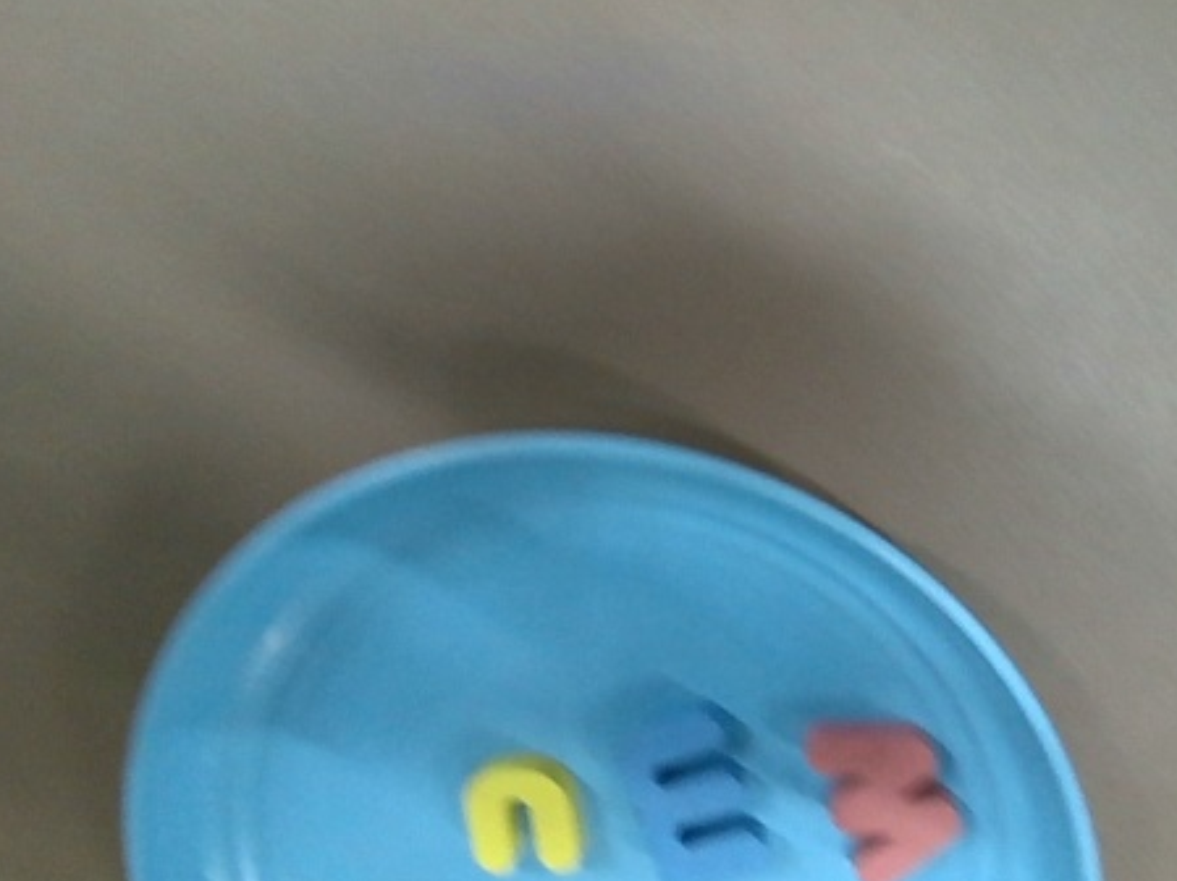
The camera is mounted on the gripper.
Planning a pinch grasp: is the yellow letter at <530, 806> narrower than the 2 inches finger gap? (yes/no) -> Yes.
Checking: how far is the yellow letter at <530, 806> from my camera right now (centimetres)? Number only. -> 21.0
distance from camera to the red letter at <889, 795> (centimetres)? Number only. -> 19.5
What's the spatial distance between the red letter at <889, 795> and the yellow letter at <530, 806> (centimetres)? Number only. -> 7.3
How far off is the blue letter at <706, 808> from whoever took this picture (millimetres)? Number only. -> 204
